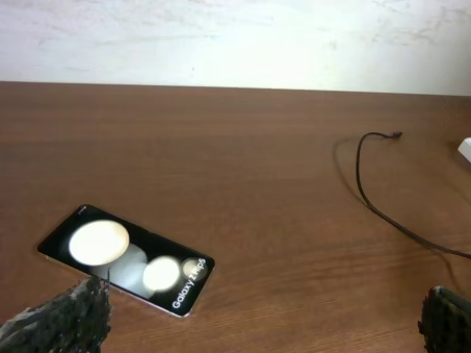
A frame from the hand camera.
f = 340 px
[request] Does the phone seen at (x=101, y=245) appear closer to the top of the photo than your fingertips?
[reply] yep
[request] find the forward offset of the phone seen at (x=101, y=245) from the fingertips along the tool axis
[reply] 215 millimetres
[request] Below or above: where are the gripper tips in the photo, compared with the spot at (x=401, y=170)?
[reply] below
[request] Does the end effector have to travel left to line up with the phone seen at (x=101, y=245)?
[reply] yep
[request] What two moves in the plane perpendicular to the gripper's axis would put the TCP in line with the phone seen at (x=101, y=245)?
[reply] left by 177 millimetres and down by 139 millimetres
